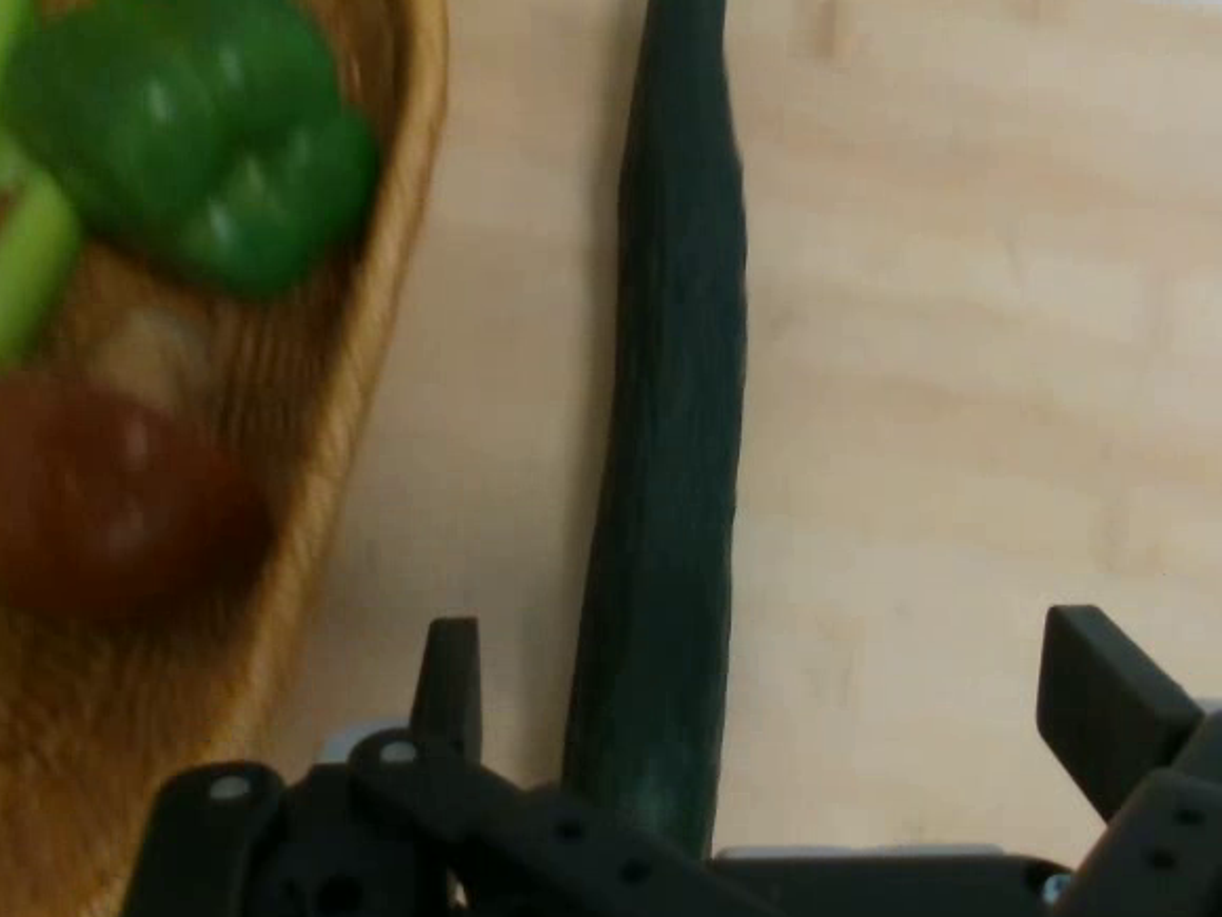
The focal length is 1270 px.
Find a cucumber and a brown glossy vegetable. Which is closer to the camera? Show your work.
Cucumber: pixel (647, 694), depth ~ 30.8 cm
Brown glossy vegetable: pixel (64, 490), depth ~ 26.6 cm
Depths: 26.6 < 30.8
Closer to the camera: brown glossy vegetable
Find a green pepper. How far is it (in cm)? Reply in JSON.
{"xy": [194, 125], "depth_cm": 30.0}
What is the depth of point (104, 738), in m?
0.32
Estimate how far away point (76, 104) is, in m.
0.30
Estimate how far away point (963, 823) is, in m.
0.33
